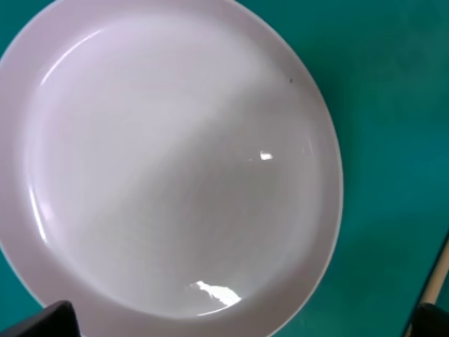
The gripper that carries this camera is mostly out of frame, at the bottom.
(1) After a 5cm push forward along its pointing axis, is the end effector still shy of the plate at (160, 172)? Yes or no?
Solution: yes
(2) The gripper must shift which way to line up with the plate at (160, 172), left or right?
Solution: Pretty sure it's left.
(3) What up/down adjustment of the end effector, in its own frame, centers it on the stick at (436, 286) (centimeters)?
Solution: You'd move 3.9cm down.
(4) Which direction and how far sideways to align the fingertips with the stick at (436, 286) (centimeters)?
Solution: Just about 9.2cm right.
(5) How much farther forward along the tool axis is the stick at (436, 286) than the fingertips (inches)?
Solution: 2.4in in the pointing direction.
